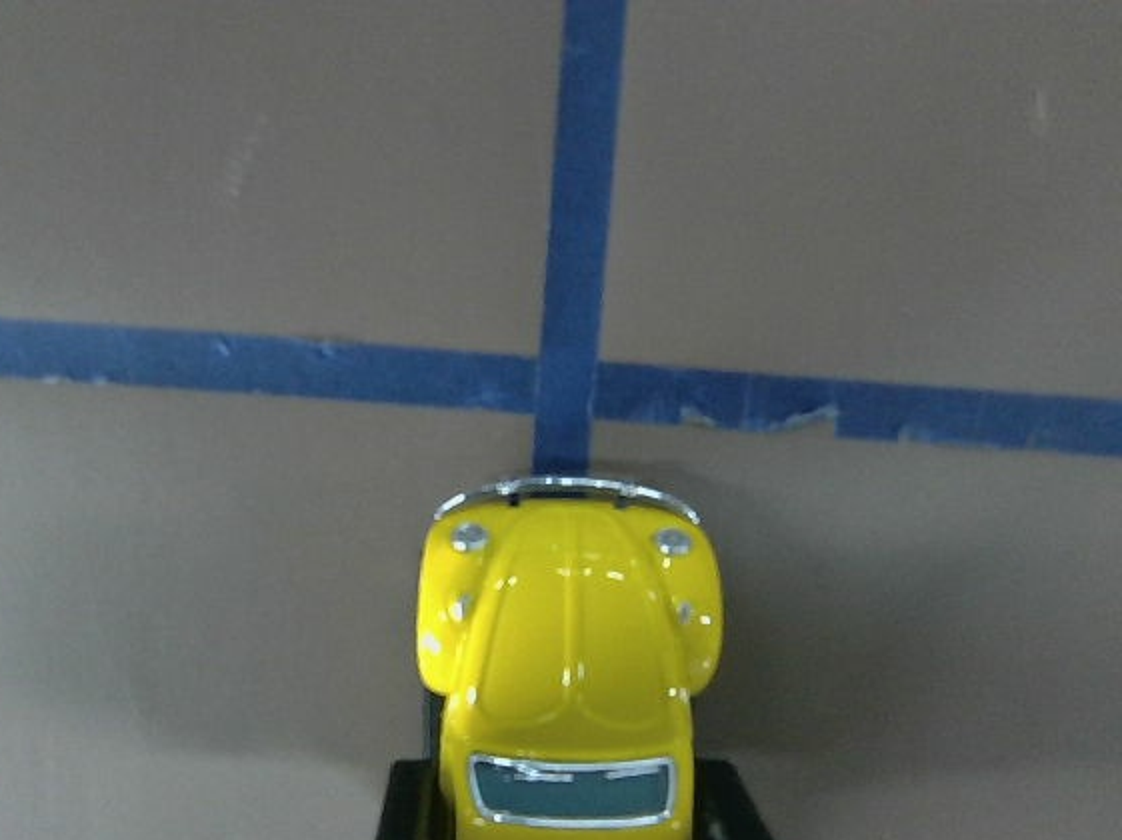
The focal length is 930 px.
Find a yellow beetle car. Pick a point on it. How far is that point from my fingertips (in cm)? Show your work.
Where the fingertips would meet: pixel (559, 816), depth: about 16.0 cm
Yellow beetle car: pixel (569, 621), depth: about 13.0 cm
Ahead = object depth - fingertip depth = 13.0 - 16.0 = -3.0 cm
Right of the fingertips: about -0.1 cm
Down from the fingertips: about -3.8 cm
Straight-line distance = sqrt(ahead^2 + right^2 + down^2) = sqrt((-3.0)^2 + (-0.1)^2 + (-3.8)^2) = 4.8 cm
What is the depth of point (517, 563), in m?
0.132
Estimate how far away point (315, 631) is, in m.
0.163
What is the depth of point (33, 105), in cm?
14.9
